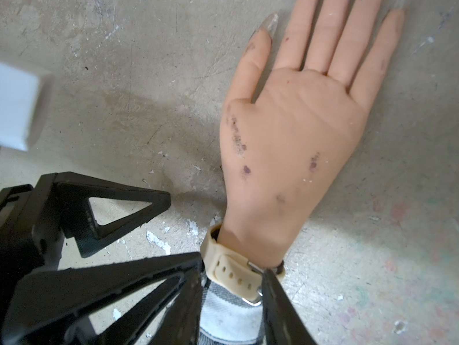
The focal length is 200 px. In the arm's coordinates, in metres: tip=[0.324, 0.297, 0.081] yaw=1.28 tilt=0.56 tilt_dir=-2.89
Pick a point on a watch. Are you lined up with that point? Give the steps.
Watch: at (230, 270)
Going straight down, the gripper lands at: (241, 264)
Offset right in the image ≈ -0.006 m
Offset up in the image ≈ -0.003 m
Image right, in the arm's axes = (cos(yaw), sin(yaw)) = (cos(1.28), sin(1.28)) = (0.287, 0.958)
Image up, in the arm's axes = (-sin(yaw), cos(yaw)) = (-0.958, 0.287)
Move = offset right × image right + offset up × image up = -0.006 × (0.287, 0.958) + (-0.003) × (-0.958, 0.287) = (0.001, -0.007) m
Target = tip + move = (0.324, 0.297) + (0.001, -0.007) = (0.325, 0.290) m
Distance to move = √(0.001² + (-0.007)²) = 0.007 m
Lined up (within 0.02 m)? 0.007 < 0.02, so yes
